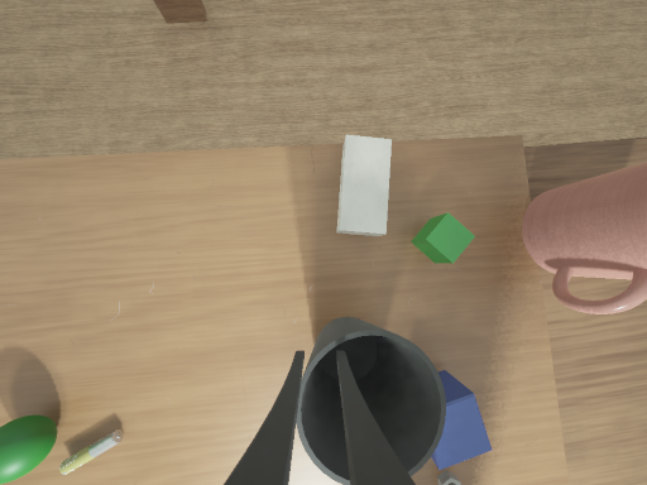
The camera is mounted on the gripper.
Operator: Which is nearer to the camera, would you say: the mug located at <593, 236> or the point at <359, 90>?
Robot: mug located at <593, 236>
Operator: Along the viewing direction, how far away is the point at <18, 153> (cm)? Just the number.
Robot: 110.0
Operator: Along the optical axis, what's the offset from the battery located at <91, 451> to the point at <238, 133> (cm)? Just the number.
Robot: 97.0
